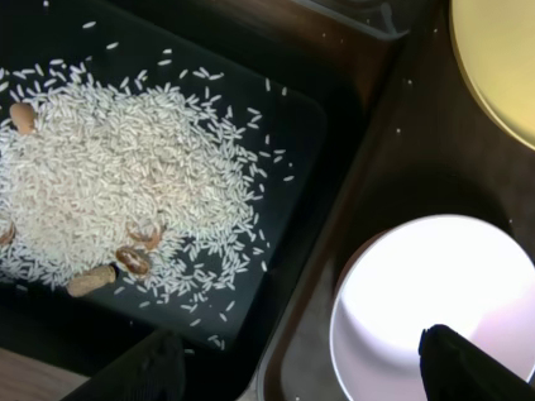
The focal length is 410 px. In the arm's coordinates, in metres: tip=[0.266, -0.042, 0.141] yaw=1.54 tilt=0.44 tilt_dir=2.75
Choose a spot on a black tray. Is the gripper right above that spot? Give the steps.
Black tray: at (72, 333)
Spot straight below the gripper: (255, 247)
Error right in the picture ≈ -0.100 m
Error up in the picture ≈ -0.044 m
Picture right, in the arm's axes = (cos(yaw), sin(yaw)) = (cos(1.54), sin(1.54)) = (0.031, 1.000)
Picture up, in the arm's axes = (-sin(yaw), cos(yaw)) = (-1.000, 0.031)
Move = error right * picture right + error up * picture up = -0.100 * (0.031, 1.000) + (-0.044) * (-1.000, 0.031) = (0.041, -0.101) m
New position = tip + move = (0.266, -0.042) + (0.041, -0.101) = (0.307, -0.143) m
Length of the move = sqrt(0.041^2 + (-0.101)^2) = 0.109 m
Lined up (within 0.02 m)? 0.109 >= 0.02, so no
